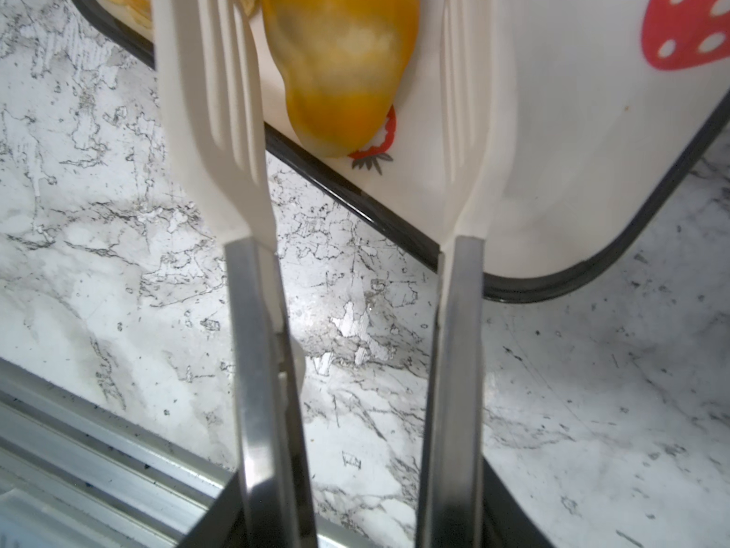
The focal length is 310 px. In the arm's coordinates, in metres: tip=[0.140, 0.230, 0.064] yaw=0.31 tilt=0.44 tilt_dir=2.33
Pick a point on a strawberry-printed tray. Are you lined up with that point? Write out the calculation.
Strawberry-printed tray: pixel (642, 64)
Going straight down, the gripper lands at: (387, 363)
Error right in the picture ≈ 0.094 m
Error up in the picture ≈ 0.113 m
Picture right, in the arm's axes = (cos(yaw), sin(yaw)) = (cos(0.31), sin(0.31)) = (0.952, 0.305)
Picture up, in the arm's axes = (-sin(yaw), cos(yaw)) = (-0.305, 0.952)
Move = error right × picture right + error up × picture up = 0.094 × (0.952, 0.305) + 0.113 × (-0.305, 0.952) = (0.055, 0.136) m
New position = tip + move = (0.140, 0.230) + (0.055, 0.136) = (0.195, 0.366) m
Length of the move = √(0.055² + 0.136²) = 0.147 m
Lined up (within 0.02 m)? 0.147 ≥ 0.02, so no
